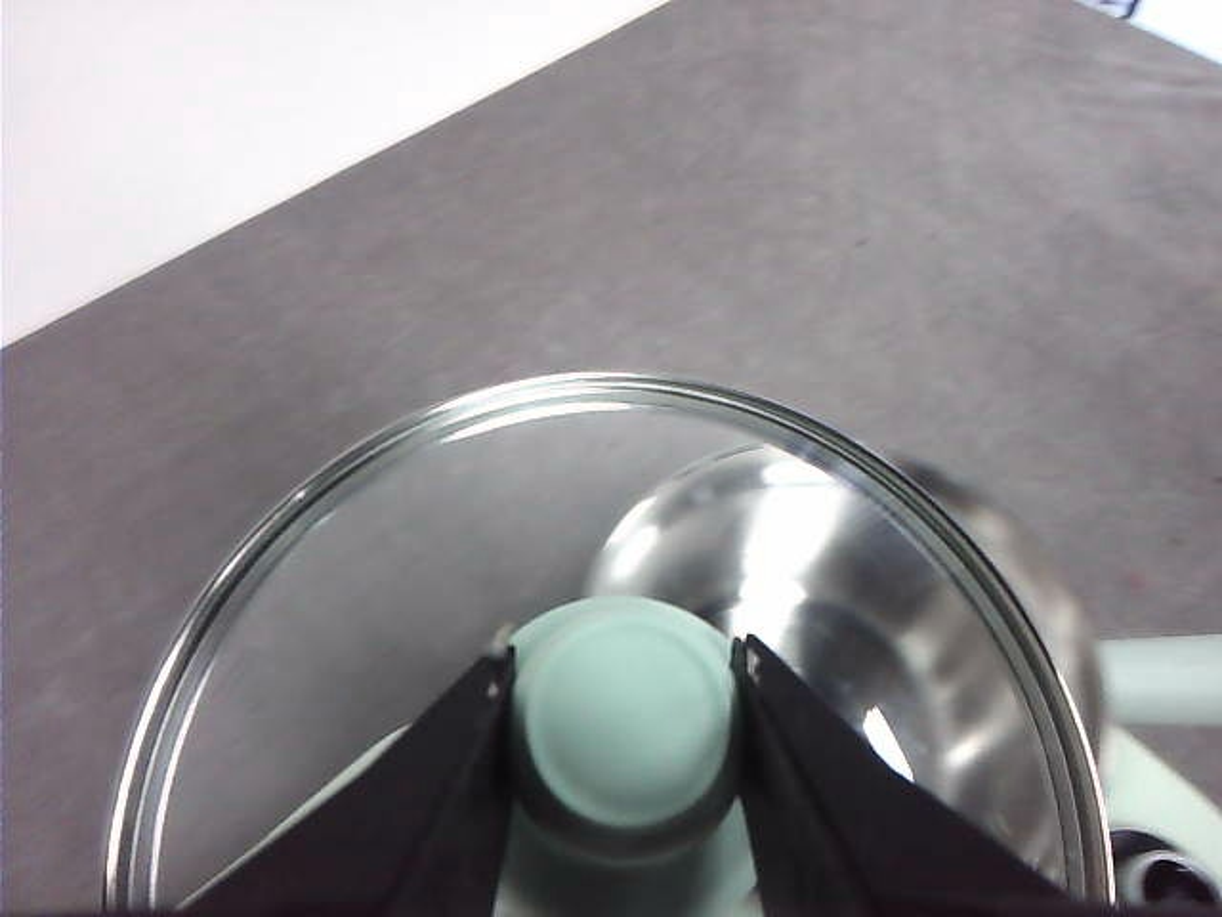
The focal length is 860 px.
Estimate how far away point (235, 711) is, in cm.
15.0
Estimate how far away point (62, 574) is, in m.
0.429
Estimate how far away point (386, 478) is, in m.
0.165
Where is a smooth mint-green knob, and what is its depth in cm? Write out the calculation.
Position in the image: (625, 682)
Endpoints: (623, 597), (623, 858)
Size in pixels = 858 - 597 = 261 px
Actual size ≈ 3.1 cm
Depth = focal length × actual size / size in pixels = 860 × 3.1 / 261 = 10.2 cm
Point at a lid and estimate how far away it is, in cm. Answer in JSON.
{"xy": [888, 587], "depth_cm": 16.6}
